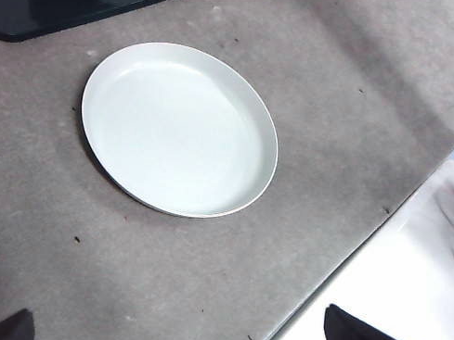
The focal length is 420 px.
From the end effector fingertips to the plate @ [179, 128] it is 298 millimetres.
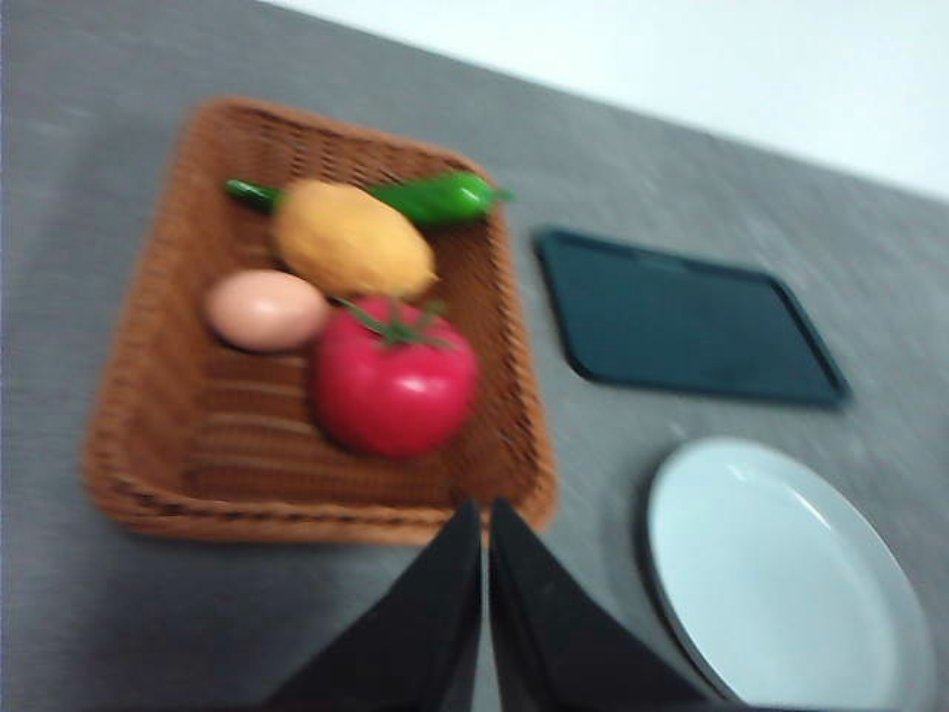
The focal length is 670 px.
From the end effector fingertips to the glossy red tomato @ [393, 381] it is 185 millimetres.
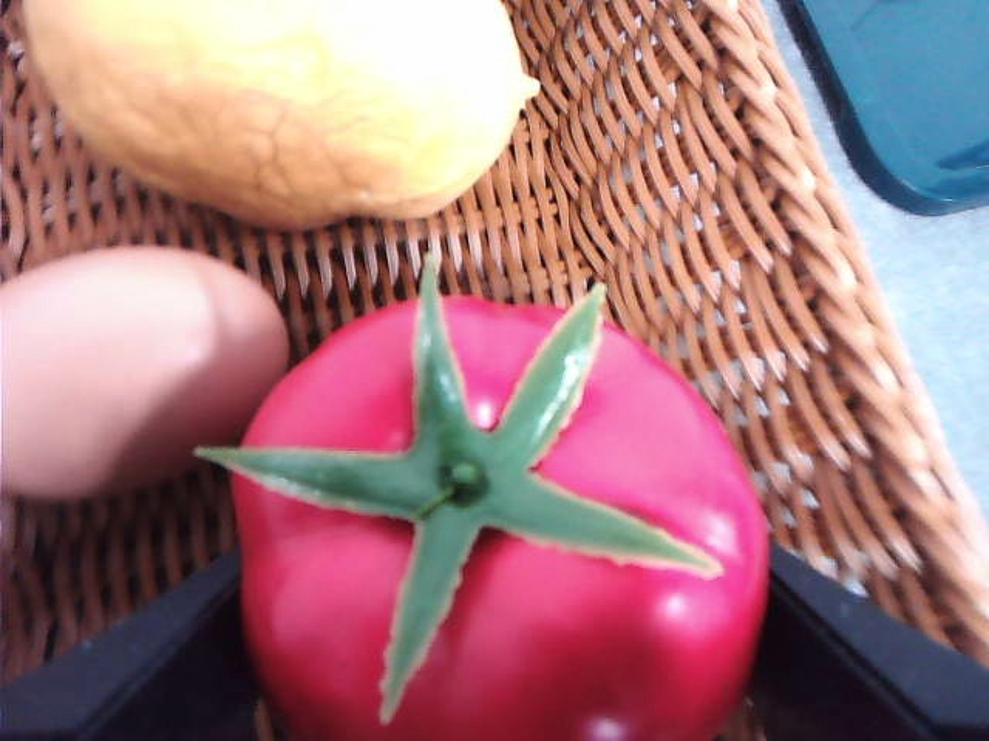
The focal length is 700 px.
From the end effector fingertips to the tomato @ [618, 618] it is 46 millimetres.
